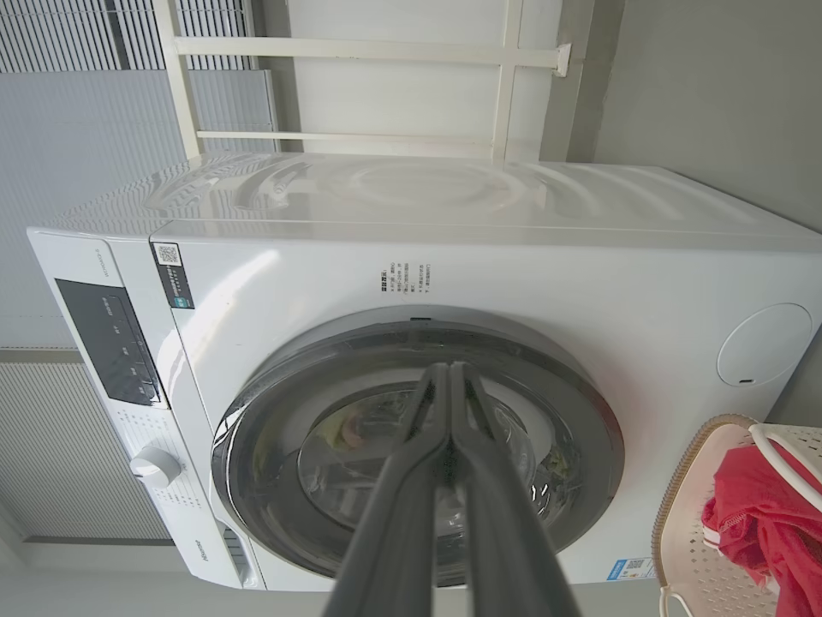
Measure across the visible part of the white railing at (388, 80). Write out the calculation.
Actual size ≈ 71.8 cm
Opposite edges: (169, 80), (513, 80)
Size in the image = 513 − 169 = 344 px
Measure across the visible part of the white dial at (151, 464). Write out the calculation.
Actual size ≈ 4.8 cm
Opposite edges: (140, 453), (169, 482)
Size in the image = √((169 − 140)² + (482 − 453)²) = 41 px
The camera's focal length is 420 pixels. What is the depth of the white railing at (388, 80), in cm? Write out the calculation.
Distance from the camera = focal length × actual size / size in the image = 420 × 71.8 / 344 = 87.7 cm
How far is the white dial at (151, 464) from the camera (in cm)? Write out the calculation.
Distance from the camera = focal length × actual size / size in the image = 420 × 4.8 / 41 = 49.2 cm
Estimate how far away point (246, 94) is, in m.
0.90
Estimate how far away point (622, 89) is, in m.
0.83
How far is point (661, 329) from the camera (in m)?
0.40
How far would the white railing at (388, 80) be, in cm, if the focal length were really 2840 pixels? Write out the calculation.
Distance from the camera = focal length × actual size / size in the image = 2840 × 71.8 / 344 = 592.8 cm
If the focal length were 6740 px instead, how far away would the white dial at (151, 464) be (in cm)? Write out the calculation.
Distance from the camera = focal length × actual size / size in the image = 6740 × 4.8 / 41 = 789.1 cm
